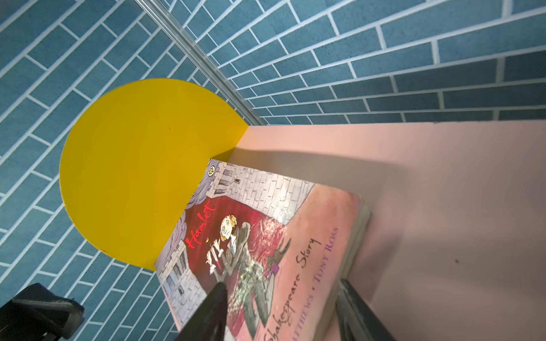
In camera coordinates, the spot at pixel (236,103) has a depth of 70.7 cm.
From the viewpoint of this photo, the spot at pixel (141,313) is 63.9 cm away.
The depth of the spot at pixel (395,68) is 32.2 cm.
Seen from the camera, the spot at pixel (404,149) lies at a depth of 12.5 cm.
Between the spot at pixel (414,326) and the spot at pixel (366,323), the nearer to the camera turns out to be the spot at pixel (366,323).
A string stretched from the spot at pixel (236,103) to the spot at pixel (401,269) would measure 69.0 cm.
